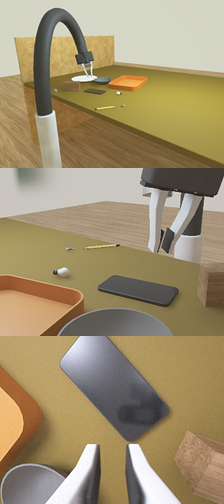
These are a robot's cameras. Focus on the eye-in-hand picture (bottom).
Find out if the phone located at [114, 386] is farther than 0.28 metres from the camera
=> no
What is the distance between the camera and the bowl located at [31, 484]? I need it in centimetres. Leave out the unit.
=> 23.3
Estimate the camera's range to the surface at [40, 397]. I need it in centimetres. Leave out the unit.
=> 20.2
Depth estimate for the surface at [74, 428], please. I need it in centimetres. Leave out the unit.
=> 20.2
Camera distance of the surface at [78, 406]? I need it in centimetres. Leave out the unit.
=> 19.4
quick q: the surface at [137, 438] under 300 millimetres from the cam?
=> yes
